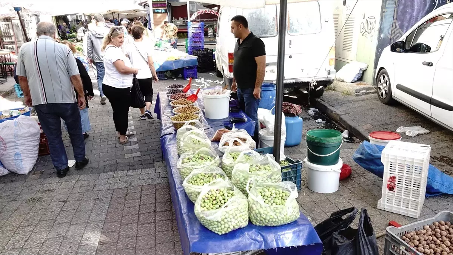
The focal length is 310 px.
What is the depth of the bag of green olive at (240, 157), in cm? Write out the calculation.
Edge pixels: (227, 176), (257, 152)
Real span ~ 35.0 cm
Span in pixels = sqrt((257 - 227)**2 + (176 - 152)**2) = 38 px
Depth = focal length * real span / span in pixels = 310 * 35.0 / 38 = 285.5 cm
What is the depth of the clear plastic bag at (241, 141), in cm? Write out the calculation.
Edge pixels: (217, 148), (255, 143)
Real span ~ 40.8 cm
Span in pixels = sqrt((255 - 217)**2 + (148 - 143)**2) = 38 px
Depth = focal length * real span / span in pixels = 310 * 40.8 / 38 = 332.8 cm
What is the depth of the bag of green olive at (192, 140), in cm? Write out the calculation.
Edge pixels: (177, 148), (210, 141)
Real span ~ 34.6 cm
Span in pixels = sqrt((210 - 177)**2 + (148 - 141)**2) = 34 px
Depth = focal length * real span / span in pixels = 310 * 34.6 / 34 = 315.5 cm
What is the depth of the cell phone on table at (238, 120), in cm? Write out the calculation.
Edge pixels: (230, 121), (245, 119)
Real span ~ 20.4 cm
Span in pixels = sqrt((245 - 230)**2 + (121 - 119)**2) = 15 px
Depth = focal length * real span / span in pixels = 310 * 20.4 / 15 = 421.6 cm
